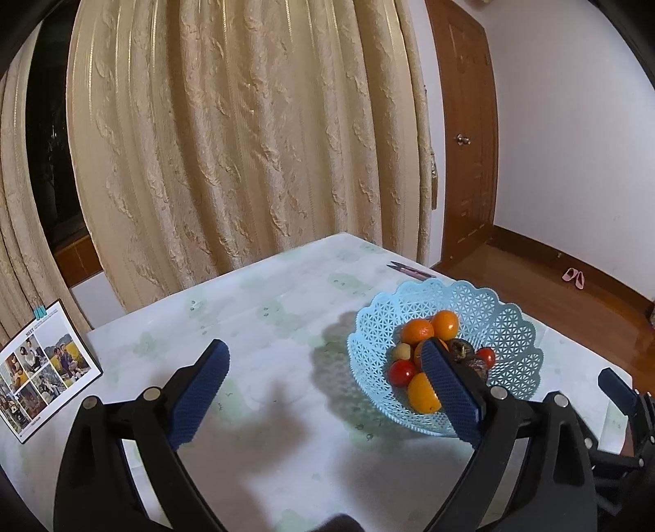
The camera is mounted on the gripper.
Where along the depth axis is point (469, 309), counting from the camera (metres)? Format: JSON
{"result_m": 0.292}
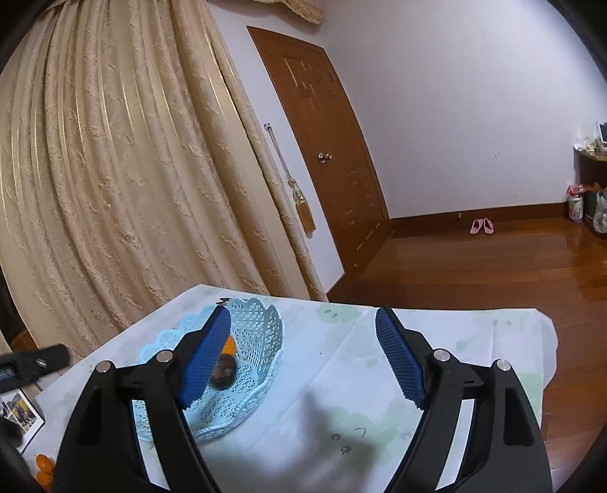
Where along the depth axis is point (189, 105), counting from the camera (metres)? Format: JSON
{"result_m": 0.755}
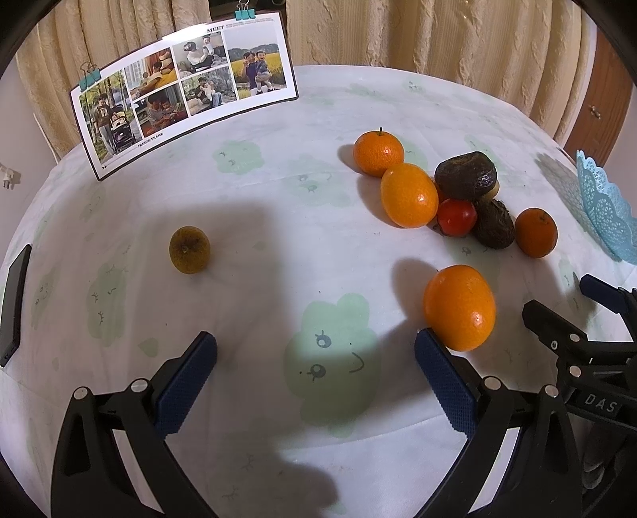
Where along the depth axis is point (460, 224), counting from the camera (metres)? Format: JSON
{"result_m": 0.135}
